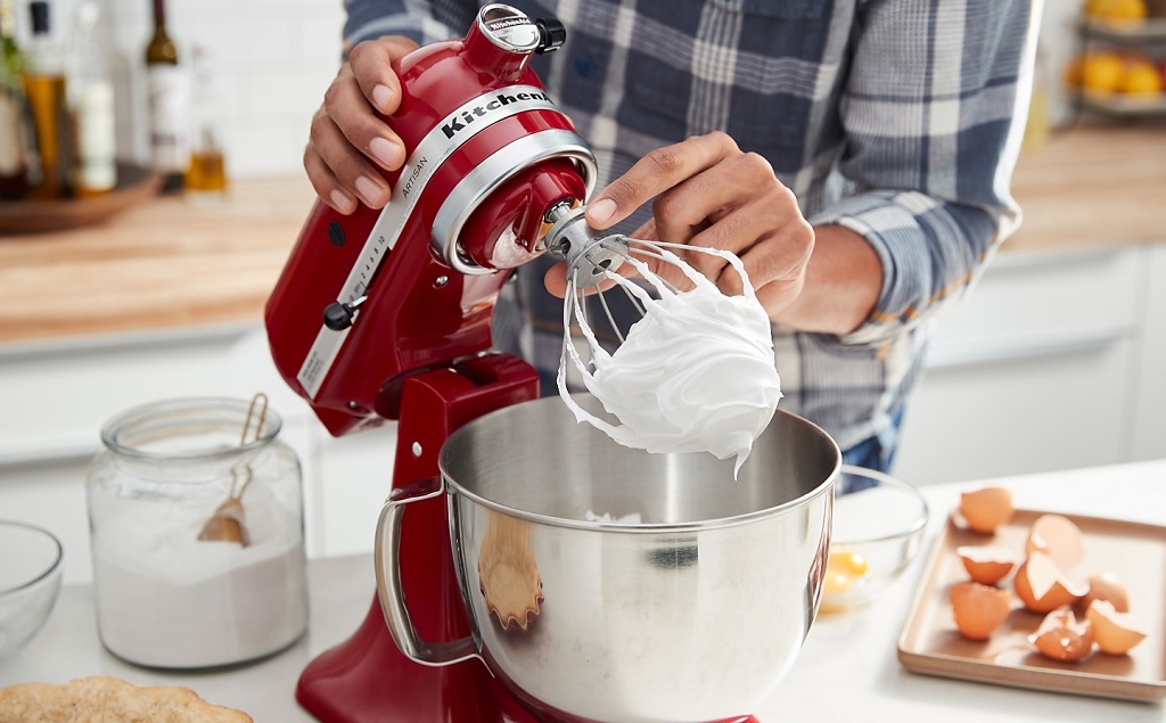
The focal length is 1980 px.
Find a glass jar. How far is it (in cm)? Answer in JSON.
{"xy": [196, 533], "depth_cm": 128.0}
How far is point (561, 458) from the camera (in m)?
1.232
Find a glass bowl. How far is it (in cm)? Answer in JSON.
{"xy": [870, 535], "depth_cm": 139.6}
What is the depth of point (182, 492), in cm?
127.8
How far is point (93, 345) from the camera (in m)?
2.048
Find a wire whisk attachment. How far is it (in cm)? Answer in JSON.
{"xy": [664, 344], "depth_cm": 111.0}
